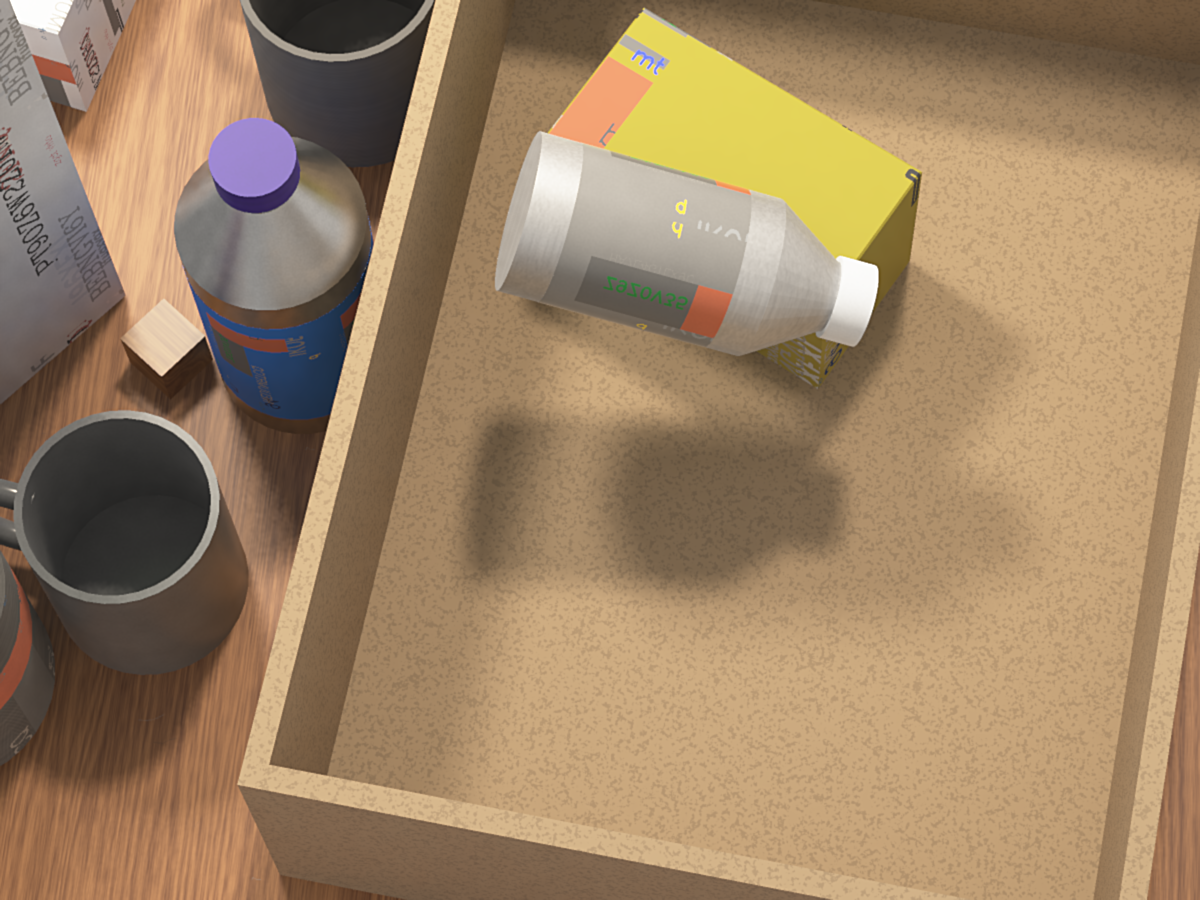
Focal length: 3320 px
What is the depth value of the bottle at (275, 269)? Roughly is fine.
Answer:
roughly 1.2m
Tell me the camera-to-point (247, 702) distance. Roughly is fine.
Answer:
roughly 1.2m
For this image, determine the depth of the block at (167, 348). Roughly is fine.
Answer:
roughly 1.3m
